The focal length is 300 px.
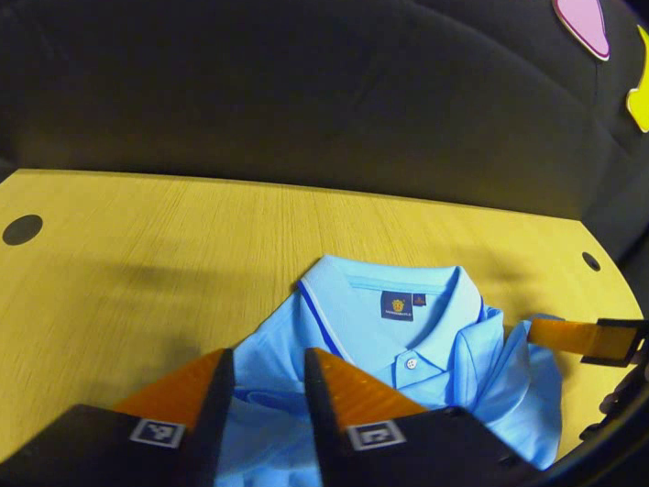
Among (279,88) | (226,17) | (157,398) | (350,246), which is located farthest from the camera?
(350,246)

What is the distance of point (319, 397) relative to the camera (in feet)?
0.336

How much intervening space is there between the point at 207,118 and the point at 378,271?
0.221m

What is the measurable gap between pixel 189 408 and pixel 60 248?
230mm

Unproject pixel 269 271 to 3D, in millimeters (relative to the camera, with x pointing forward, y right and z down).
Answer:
(237, -45, 27)

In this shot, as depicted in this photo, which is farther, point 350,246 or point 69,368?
point 350,246

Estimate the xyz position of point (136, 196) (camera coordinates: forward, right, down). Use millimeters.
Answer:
(264, -201, -55)

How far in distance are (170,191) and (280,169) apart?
0.124 m

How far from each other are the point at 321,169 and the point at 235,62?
159 millimetres

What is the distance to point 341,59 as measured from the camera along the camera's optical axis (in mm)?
191

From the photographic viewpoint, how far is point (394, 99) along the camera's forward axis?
230 millimetres

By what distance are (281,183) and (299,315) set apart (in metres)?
0.180

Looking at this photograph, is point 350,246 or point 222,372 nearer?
point 222,372

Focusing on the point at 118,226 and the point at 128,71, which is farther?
the point at 118,226

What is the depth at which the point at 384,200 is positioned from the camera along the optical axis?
0.350 metres

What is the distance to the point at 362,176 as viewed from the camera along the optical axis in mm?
324

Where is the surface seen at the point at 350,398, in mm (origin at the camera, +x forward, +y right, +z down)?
(100, 13, 68)

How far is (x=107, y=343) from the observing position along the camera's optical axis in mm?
150

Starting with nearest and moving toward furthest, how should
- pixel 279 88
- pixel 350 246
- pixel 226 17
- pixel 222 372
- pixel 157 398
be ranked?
pixel 157 398, pixel 222 372, pixel 226 17, pixel 279 88, pixel 350 246

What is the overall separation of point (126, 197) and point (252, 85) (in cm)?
19.1

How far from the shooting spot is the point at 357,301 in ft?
0.773

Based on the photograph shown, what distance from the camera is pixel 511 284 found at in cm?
28.6

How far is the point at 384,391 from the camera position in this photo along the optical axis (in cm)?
10.5
